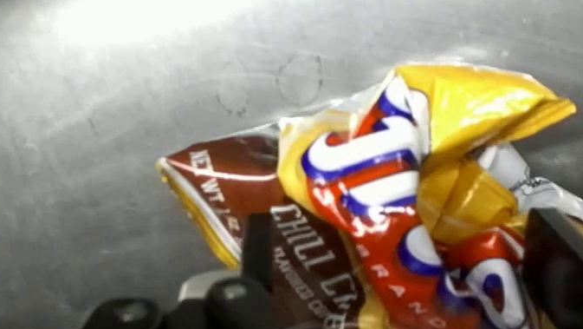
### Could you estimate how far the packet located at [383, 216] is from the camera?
About 0.147 meters.

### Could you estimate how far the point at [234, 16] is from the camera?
About 0.212 meters.

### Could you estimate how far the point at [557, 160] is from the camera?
About 0.199 meters.

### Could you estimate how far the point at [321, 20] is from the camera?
About 0.207 meters.

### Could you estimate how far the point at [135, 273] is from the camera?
About 0.236 meters.

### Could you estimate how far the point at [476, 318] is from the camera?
About 0.155 meters.

